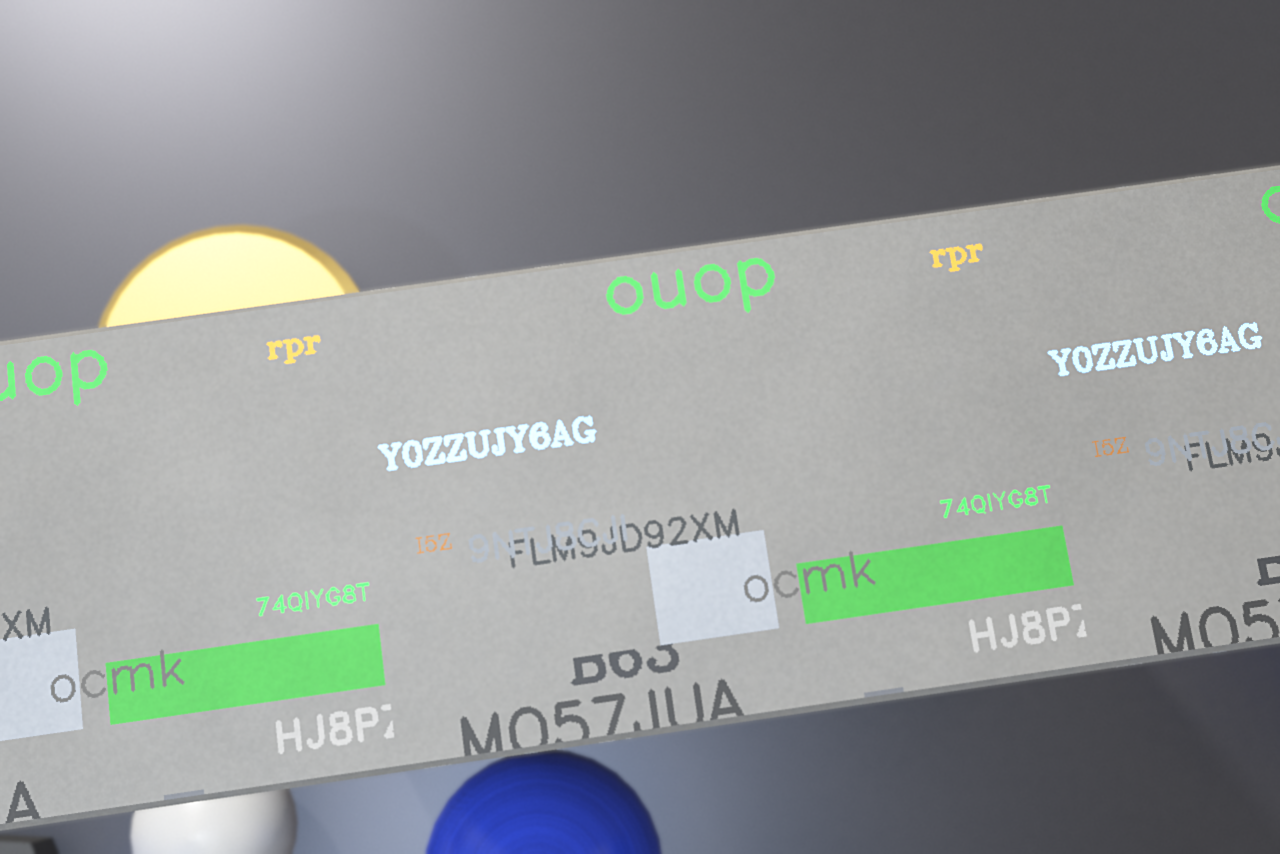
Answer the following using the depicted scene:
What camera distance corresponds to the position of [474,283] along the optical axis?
0.180 metres

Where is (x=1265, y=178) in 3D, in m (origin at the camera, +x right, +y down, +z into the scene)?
(0.078, -0.031, 0.183)

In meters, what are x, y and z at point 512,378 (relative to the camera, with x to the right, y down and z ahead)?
(-0.016, -0.006, 0.178)

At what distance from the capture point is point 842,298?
0.591 ft

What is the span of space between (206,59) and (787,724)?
28.6 cm

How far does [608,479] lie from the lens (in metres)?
0.176

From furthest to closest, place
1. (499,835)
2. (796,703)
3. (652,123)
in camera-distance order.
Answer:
(652,123) → (499,835) → (796,703)

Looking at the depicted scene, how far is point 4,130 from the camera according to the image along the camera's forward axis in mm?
480

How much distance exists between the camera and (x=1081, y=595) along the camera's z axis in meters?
0.174

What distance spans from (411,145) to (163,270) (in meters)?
0.092

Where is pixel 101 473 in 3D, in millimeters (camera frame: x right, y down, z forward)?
(-65, 6, 176)

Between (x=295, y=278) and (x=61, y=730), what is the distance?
0.278m

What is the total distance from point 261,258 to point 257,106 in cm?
7.2

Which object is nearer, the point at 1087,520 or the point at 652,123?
the point at 1087,520

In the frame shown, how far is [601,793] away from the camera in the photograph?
0.393 metres

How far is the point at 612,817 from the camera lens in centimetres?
38.9

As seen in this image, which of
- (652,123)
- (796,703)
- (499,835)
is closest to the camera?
(796,703)

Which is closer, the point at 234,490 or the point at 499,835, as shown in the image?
the point at 234,490

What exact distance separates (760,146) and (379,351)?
1.049 feet

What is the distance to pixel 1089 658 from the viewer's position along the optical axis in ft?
0.567

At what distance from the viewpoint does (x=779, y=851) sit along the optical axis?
1.447 feet

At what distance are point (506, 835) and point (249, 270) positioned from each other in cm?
18.2
